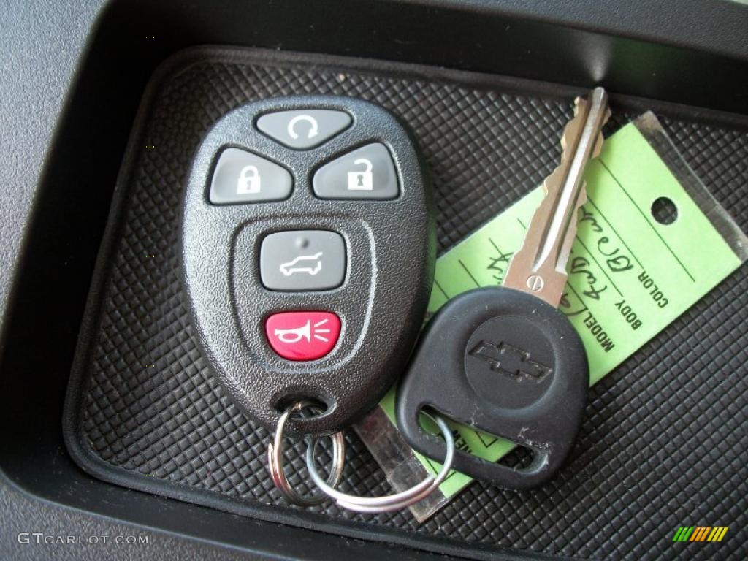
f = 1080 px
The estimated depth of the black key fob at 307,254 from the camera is nineteen centimetres.
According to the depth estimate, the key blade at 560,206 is twenty-one centimetres from the camera.
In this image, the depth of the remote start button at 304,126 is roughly twenty centimetres.
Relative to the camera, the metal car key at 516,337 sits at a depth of twenty centimetres.
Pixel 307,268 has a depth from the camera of nineteen centimetres.
